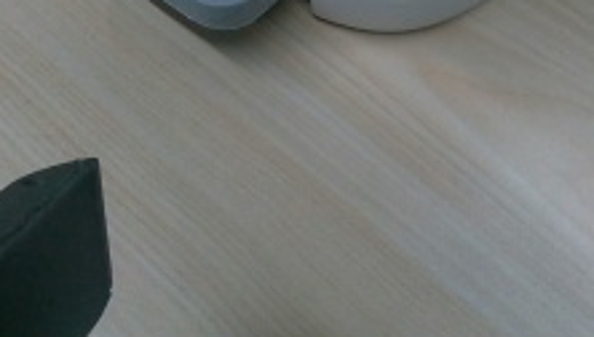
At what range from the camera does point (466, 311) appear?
0.526 ft

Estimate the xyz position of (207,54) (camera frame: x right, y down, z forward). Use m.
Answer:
(-0.029, -0.038, 0.194)

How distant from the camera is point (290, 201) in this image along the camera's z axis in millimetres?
173

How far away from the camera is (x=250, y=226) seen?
0.17 m

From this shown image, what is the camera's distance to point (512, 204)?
0.17m

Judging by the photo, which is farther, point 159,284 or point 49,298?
point 159,284

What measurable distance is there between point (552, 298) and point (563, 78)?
7.5 cm

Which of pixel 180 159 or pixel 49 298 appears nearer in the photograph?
pixel 49 298

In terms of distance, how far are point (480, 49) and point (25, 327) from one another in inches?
6.61

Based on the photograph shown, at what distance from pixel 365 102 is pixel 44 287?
0.13 m

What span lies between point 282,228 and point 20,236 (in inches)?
4.21

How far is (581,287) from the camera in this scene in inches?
6.42

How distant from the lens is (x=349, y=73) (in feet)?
0.63

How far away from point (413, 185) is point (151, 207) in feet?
0.26

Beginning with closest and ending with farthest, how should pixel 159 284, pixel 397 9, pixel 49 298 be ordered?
pixel 49 298, pixel 159 284, pixel 397 9

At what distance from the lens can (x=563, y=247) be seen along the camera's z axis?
6.61 inches

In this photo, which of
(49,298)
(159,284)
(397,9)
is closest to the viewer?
(49,298)

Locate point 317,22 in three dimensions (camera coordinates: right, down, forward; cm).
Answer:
(0.7, -5.1, 19.9)

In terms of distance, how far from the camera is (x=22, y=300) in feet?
0.22

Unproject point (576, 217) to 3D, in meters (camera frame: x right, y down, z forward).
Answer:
(0.084, 0.015, 0.171)

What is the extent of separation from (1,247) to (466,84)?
0.16 meters

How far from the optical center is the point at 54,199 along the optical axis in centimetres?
7.4
